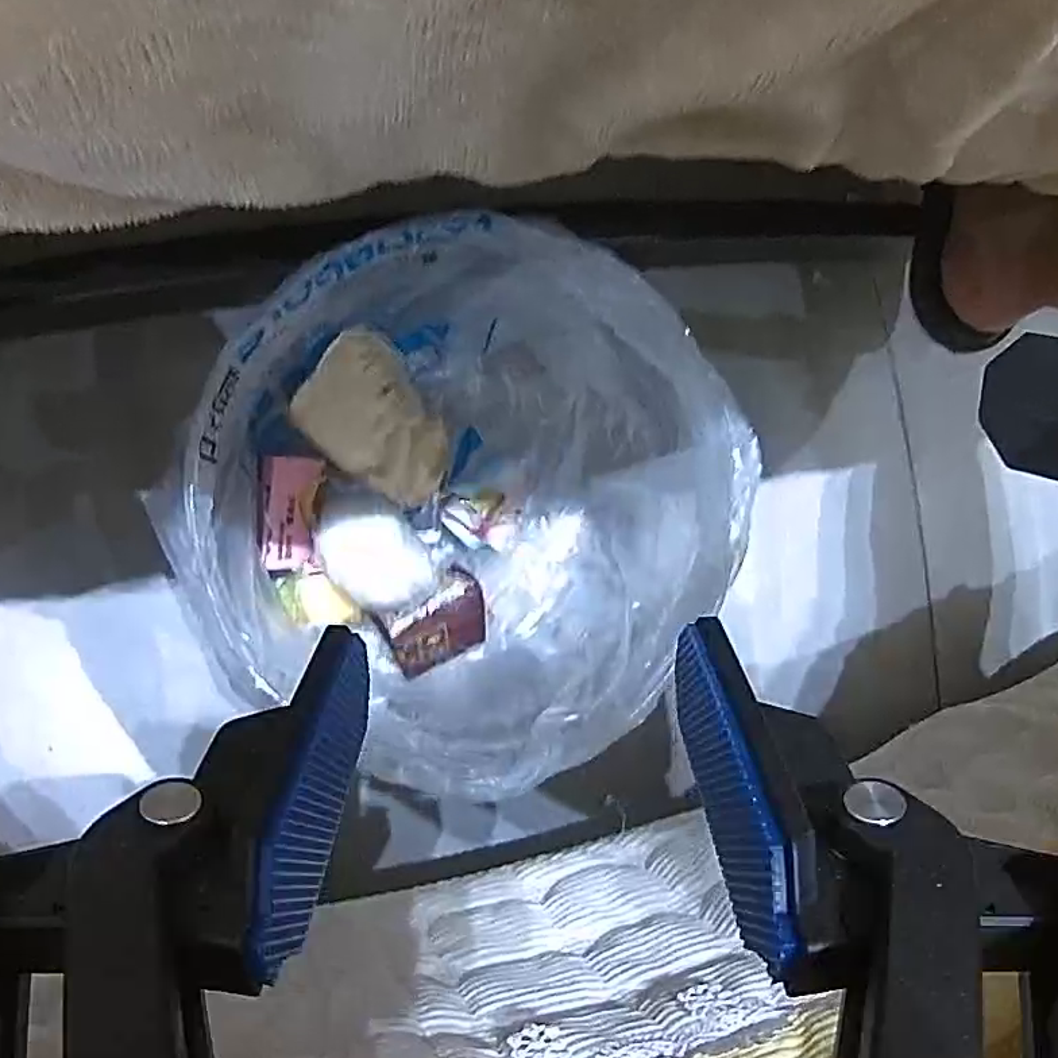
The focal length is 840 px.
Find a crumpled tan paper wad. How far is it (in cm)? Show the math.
Location: (370, 408)
Edges: (317, 362), (443, 481)
Apparent span = √((443 - 317)² + (481 - 362)²) = 173 px
Real span ≈ 9.4 cm
Distance from the camera = focal length × real span / apparent span = 840 × 9.4 / 173 = 45.6 cm
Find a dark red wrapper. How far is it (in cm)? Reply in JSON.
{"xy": [437, 630], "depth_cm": 45.7}
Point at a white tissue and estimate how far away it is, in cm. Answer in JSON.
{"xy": [370, 556], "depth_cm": 44.5}
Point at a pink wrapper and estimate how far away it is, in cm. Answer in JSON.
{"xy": [289, 509], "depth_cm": 43.5}
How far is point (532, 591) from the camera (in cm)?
48.2
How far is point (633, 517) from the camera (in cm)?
46.0
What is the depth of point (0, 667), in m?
0.415
